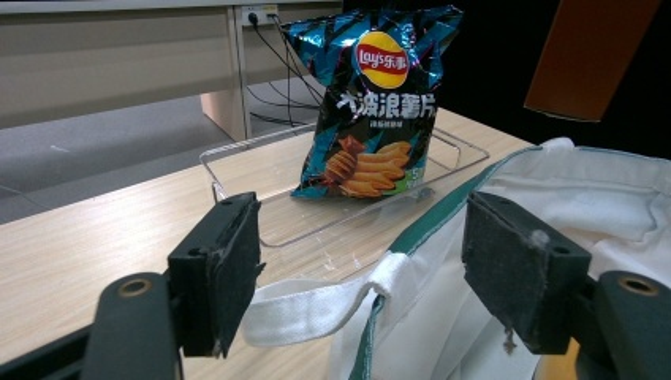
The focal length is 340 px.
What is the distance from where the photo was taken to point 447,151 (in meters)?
0.516

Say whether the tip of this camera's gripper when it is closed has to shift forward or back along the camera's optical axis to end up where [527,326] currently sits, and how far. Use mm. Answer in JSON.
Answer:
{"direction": "back", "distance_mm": 41}

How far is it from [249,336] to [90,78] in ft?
4.572

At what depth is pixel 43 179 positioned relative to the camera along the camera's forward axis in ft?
4.678

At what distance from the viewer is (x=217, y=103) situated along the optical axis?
1834 millimetres

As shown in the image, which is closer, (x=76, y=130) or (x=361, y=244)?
(x=361, y=244)

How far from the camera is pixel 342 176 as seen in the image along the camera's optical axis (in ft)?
1.184

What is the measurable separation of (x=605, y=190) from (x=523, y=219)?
245 mm

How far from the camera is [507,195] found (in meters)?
0.255

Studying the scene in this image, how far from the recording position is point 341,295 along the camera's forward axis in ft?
0.537

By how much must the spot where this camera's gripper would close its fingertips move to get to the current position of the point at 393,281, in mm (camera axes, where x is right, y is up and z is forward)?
(14, -30, 30)

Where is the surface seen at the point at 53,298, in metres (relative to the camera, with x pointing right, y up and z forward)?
(-0.230, -0.088, 0.278)

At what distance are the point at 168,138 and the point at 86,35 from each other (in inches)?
27.13

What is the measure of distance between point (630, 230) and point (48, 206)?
1658mm

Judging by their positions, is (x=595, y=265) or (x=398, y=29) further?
(x=398, y=29)

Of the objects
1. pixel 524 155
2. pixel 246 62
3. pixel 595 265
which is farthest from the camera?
pixel 246 62

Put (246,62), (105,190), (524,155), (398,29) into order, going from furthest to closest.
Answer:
(246,62) > (105,190) > (398,29) > (524,155)

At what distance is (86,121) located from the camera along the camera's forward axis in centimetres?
189.1

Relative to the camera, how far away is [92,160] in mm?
1561

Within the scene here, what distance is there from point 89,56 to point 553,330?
4.920ft

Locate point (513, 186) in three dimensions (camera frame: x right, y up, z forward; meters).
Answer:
(0.130, 0.003, 0.251)

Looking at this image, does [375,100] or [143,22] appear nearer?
[375,100]

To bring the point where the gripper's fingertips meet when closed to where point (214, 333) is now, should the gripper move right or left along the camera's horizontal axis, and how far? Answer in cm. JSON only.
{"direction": "left", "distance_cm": 3.5}

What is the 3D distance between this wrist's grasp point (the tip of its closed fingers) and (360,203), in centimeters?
28.7

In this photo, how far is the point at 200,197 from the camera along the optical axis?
0.399 meters

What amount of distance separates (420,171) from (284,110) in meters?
1.886

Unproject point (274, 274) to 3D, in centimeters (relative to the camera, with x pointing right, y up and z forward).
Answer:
(-5.5, -7.6, 31.3)
